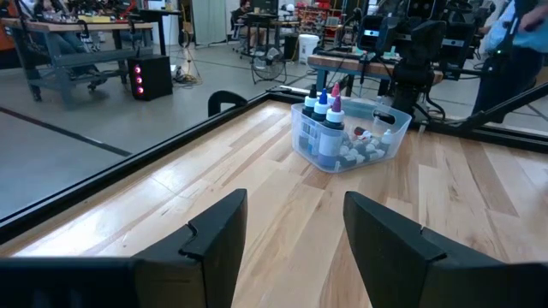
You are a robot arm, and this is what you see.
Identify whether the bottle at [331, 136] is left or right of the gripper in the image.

right

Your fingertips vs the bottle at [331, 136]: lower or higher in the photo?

lower

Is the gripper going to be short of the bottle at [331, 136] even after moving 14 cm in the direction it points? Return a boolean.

true

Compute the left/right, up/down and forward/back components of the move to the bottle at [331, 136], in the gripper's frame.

right by 7.8 cm, then down by 6.6 cm, then forward by 33.3 cm

